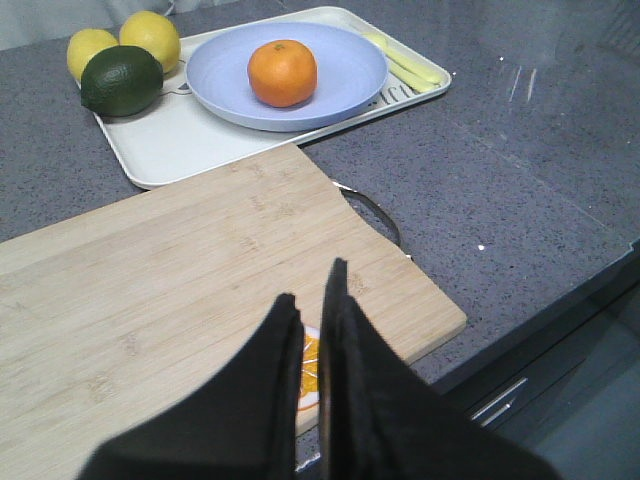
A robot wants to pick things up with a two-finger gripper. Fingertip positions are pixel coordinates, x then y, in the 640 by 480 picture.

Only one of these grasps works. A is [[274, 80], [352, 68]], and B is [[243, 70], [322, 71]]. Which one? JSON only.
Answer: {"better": "B", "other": "finger_hits_object"}

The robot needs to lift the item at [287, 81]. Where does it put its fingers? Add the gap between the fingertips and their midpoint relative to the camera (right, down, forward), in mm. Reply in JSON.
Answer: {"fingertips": [[242, 82], [322, 71]], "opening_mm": 88, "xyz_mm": [-40, -148, 518]}

